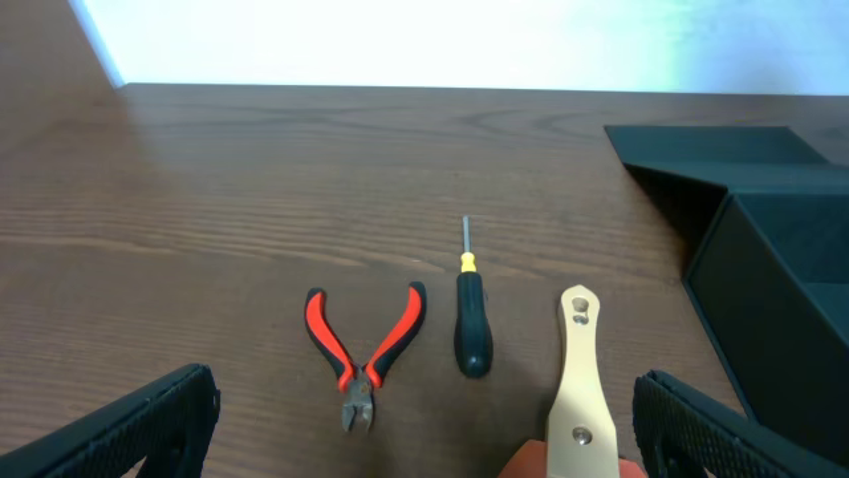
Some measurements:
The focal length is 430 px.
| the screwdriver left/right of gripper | Right |
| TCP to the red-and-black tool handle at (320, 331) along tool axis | 153 mm |
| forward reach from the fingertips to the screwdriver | 141 mm |
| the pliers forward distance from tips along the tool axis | 123 mm |
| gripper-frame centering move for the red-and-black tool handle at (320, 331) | 69 mm left, 103 mm down |
